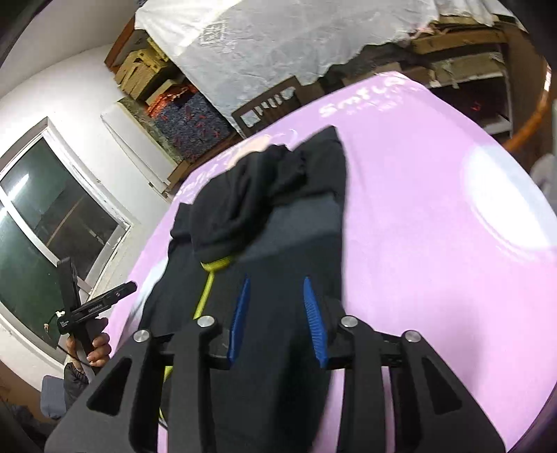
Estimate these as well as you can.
Say the depth of point (x=336, y=361). Round it. Reply in plain English.
Answer: Measured from the camera, point (x=336, y=361) is 6 cm away.
What's the depth to point (x=245, y=119)? Round it. Reply in plain English.
Answer: Point (x=245, y=119) is at a depth of 108 cm.
So how far away from us is point (x=198, y=162) in this picture? Round it. Reply in plain English.
Answer: The estimated depth of point (x=198, y=162) from the camera is 144 cm.
How far does point (x=129, y=157) sit from point (x=245, y=184)? Round it. Reply in plain English.
Answer: The vector from point (x=245, y=184) to point (x=129, y=157) has a length of 139 cm.
